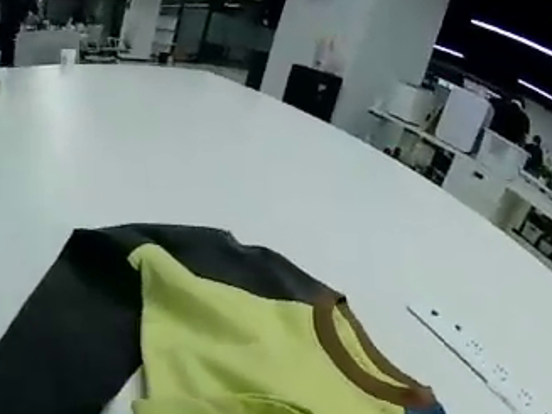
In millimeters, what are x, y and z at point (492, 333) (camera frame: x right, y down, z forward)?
(267, 143, 358)

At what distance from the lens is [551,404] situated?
26.7 cm

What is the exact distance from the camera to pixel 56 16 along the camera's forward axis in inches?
163.15

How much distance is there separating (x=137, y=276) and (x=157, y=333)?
5.6 centimetres

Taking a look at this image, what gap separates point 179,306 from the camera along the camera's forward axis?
0.788 ft

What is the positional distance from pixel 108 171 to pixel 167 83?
77.5cm

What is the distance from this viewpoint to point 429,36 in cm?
284.6

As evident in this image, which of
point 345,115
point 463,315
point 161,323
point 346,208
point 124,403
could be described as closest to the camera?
point 124,403

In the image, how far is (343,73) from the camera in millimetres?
2559

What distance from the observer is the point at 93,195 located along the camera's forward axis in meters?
0.386

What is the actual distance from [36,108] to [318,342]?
0.761 meters

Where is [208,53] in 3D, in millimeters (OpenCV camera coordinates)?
(-1053, -2543, 5388)

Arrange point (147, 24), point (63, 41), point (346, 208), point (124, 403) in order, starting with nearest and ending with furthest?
point (124, 403)
point (346, 208)
point (63, 41)
point (147, 24)

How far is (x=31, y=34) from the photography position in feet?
5.636

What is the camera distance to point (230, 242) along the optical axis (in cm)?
35.8

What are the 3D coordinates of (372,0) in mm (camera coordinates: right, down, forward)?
(729, -1590, 2326)

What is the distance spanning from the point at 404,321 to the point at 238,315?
0.184 metres

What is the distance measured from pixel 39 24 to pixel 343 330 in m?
5.907

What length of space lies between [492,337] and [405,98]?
2.371m

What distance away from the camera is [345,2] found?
2.487 meters

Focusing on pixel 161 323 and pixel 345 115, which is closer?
pixel 161 323

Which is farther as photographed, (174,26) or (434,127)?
(174,26)

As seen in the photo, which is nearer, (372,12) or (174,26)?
(372,12)
